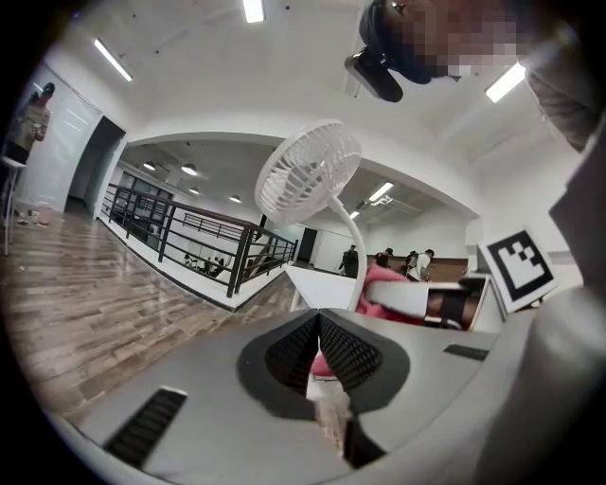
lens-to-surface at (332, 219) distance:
643 cm
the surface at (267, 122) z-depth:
160 cm
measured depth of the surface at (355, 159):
15 cm
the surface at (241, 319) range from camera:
121 cm
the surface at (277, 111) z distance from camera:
163 cm
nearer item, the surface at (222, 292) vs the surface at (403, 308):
The surface at (403, 308)
